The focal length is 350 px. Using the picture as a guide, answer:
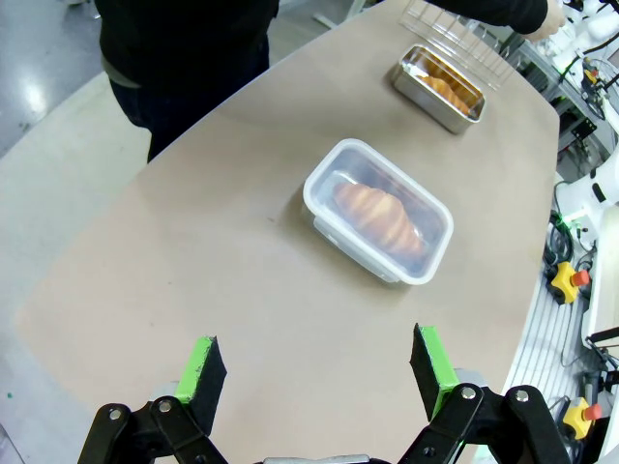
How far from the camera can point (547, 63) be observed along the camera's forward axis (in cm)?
136.5

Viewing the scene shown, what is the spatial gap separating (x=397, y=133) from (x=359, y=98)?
0.091 metres

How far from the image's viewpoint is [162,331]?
353 millimetres

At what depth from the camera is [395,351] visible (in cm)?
42.2

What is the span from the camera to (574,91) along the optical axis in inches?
52.63

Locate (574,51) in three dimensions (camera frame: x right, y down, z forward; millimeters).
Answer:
(1369, -959, 1247)

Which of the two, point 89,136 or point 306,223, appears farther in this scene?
point 89,136

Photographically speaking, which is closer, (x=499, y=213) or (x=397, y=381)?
(x=397, y=381)

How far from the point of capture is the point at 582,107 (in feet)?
4.440

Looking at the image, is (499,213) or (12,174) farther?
(12,174)

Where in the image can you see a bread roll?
(375, 212)

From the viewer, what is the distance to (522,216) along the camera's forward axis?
59.4 centimetres

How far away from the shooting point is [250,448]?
0.332 m

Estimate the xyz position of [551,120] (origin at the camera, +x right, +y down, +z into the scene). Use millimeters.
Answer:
(697, -337, 802)

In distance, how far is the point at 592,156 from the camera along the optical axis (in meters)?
2.318

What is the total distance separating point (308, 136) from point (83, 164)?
49.19 inches

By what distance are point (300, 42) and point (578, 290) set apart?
1921 millimetres

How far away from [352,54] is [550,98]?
1579 mm
